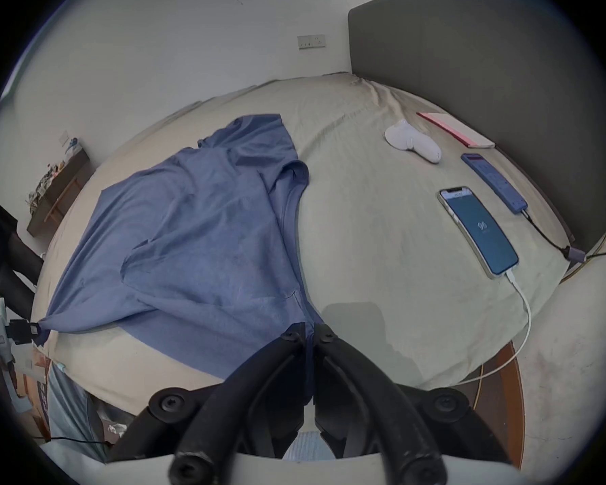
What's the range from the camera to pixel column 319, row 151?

32.4 centimeters.

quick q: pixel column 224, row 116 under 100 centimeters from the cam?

Yep.

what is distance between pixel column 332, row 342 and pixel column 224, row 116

77.9 centimeters.

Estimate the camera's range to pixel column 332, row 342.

8.1 centimeters.

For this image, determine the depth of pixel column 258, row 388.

5.3 centimeters.

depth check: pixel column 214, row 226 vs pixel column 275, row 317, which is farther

Pixel column 214, row 226.

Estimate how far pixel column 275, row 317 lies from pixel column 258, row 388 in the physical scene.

11.0 centimeters.

